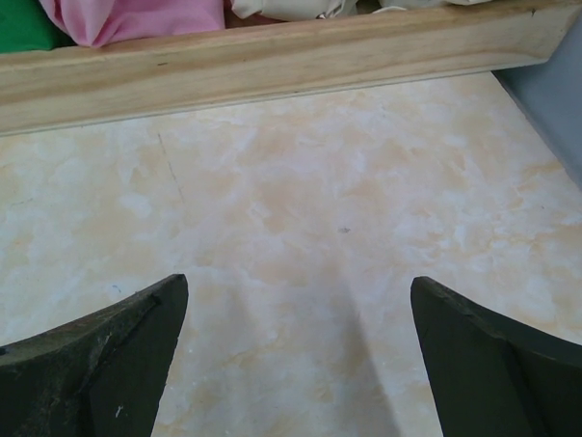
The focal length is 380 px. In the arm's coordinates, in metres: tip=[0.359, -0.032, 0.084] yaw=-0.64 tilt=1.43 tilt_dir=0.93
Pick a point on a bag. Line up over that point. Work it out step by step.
Bag: pixel (97, 23)
Where the gripper would land: (298, 335)
Error right in the picture ≈ -0.116 m
Error up in the picture ≈ 0.153 m
Picture right, in the arm's axes = (cos(yaw), sin(yaw)) = (cos(-0.64), sin(-0.64)) = (0.802, -0.597)
Picture up, in the arm's axes = (-sin(yaw), cos(yaw)) = (0.597, 0.802)
Move = error right × picture right + error up × picture up = -0.116 × (0.802, -0.597) + 0.153 × (0.597, 0.802) = (-0.002, 0.192) m
Target = tip + move = (0.359, -0.032) + (-0.002, 0.192) = (0.357, 0.160) m
Distance to move = √((-0.002)² + 0.192²) = 0.192 m
Lined up before moving (within 0.02 m)? 0.192 ≥ 0.02, so no
